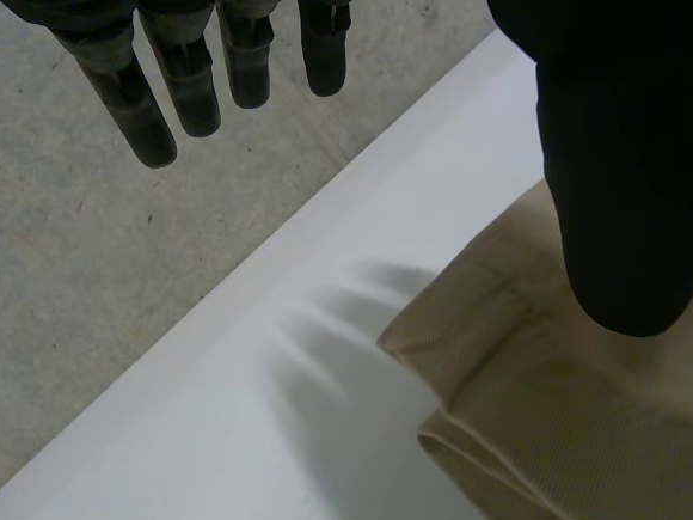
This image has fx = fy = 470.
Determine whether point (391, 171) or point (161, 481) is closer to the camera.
Point (161, 481).
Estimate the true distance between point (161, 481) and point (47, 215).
About 32.5 cm.
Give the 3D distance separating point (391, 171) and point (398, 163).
About 1.4 cm.
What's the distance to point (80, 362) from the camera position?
About 47.9 cm.
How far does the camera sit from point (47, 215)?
About 45.4 cm.
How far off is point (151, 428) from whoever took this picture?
About 31.7 cm.
